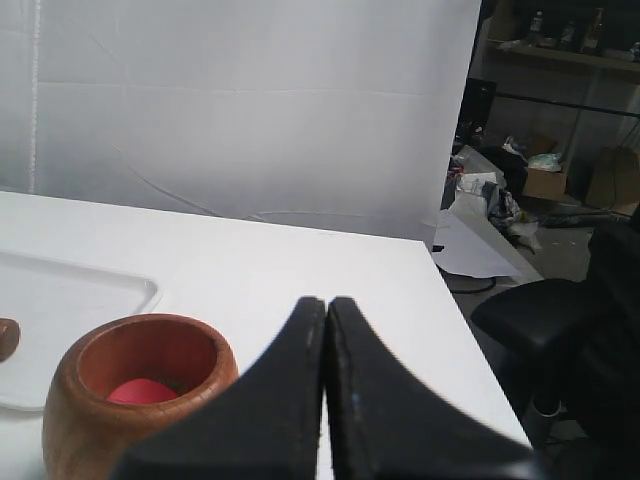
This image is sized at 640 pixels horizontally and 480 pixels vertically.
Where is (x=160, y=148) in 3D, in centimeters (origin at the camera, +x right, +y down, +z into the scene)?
(-25.2, -11.3, 78.7)

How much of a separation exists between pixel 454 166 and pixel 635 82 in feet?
4.783

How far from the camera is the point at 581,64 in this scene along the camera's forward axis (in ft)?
11.014

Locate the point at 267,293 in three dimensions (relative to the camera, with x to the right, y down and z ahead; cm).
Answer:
(-5.7, 8.2, 54.7)

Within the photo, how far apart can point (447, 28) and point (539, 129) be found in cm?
314.7

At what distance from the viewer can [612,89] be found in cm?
339.2

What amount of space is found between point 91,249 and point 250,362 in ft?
0.869

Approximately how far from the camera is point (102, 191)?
81.1cm

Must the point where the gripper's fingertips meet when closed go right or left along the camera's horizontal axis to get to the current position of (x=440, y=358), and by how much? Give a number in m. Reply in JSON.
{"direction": "right", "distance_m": 0.117}

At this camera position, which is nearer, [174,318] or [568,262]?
[174,318]

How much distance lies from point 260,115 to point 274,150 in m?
0.060

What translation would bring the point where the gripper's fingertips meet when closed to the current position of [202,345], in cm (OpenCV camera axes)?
(-7.7, 4.7, 19.9)

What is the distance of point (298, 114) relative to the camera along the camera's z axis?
772mm

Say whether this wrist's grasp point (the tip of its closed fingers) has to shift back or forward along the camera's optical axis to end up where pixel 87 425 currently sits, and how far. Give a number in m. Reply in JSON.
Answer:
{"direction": "forward", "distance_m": 0.121}

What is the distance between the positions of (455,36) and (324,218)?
347 mm

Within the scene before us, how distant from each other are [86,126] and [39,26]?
5.87 inches

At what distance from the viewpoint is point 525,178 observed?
3191 millimetres

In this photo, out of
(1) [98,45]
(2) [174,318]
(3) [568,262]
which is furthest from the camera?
(3) [568,262]

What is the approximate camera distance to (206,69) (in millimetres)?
742

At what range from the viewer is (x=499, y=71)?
342.1cm

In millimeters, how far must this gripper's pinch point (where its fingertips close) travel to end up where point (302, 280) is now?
470

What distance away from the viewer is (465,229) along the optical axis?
117.1 cm

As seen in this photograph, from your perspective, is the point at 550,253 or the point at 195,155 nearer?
the point at 195,155

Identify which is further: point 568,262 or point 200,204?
point 568,262

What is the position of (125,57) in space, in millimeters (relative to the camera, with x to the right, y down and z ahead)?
(-285, -238, 730)

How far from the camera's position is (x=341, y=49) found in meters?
0.734

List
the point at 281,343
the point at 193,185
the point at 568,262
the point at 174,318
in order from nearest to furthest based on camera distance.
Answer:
the point at 281,343 < the point at 174,318 < the point at 193,185 < the point at 568,262
